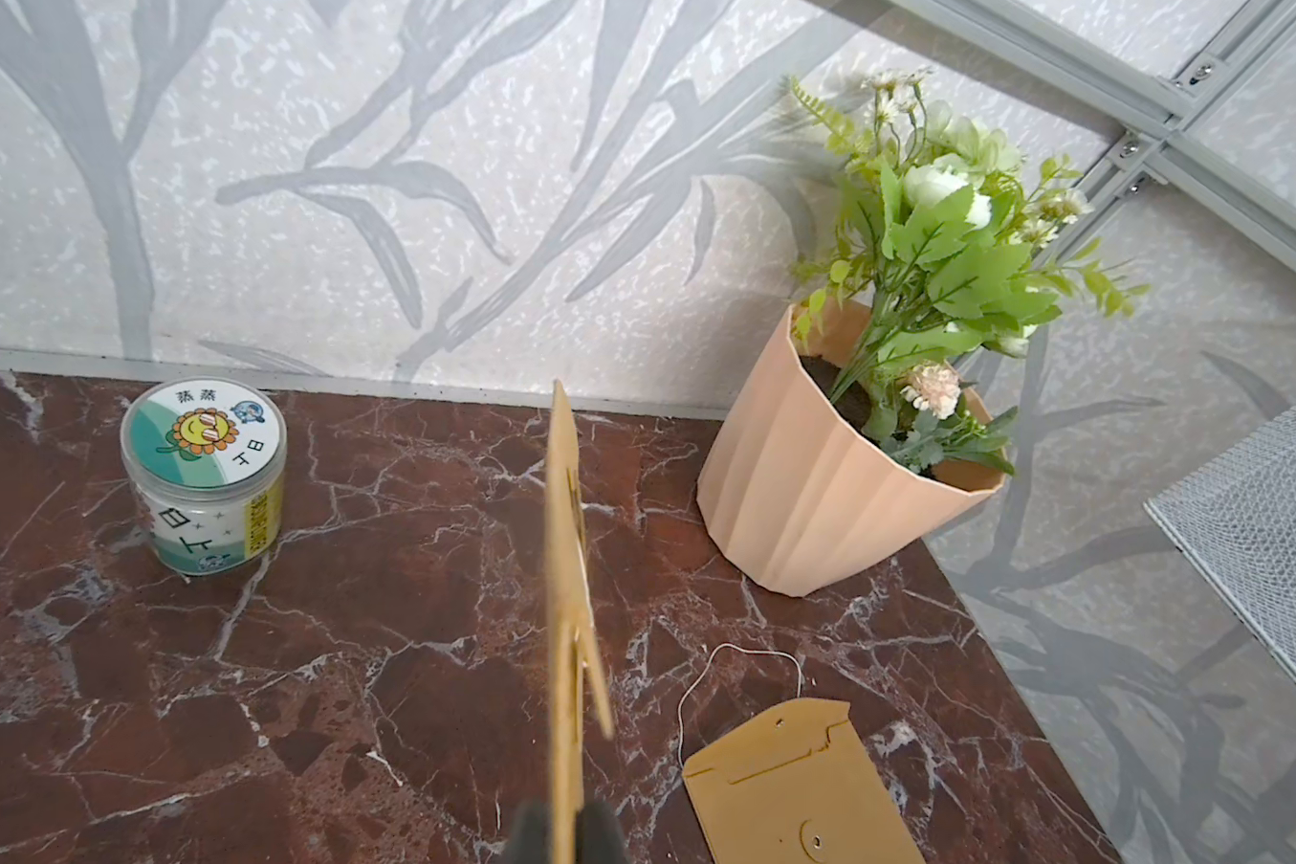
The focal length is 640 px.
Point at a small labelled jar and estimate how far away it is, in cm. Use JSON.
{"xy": [204, 439], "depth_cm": 36.7}
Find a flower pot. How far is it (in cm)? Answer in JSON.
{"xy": [810, 507], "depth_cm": 49.1}
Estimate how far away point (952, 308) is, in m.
0.455
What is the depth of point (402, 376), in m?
0.592
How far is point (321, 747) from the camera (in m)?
0.375
